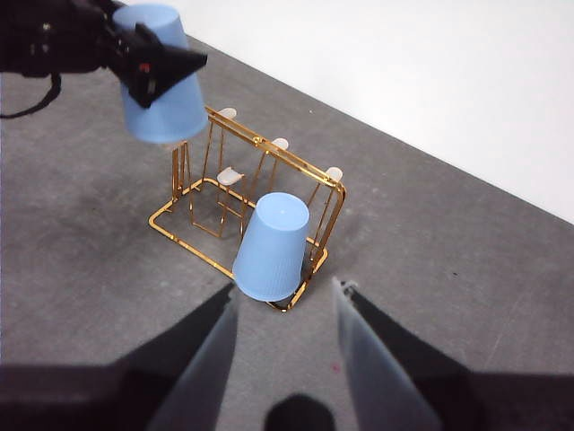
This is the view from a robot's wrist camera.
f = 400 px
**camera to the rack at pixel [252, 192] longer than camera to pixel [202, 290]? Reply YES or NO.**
YES

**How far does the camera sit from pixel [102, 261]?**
48.7 centimeters

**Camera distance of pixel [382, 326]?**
9.9 centimeters

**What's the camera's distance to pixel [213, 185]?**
62.1 centimeters

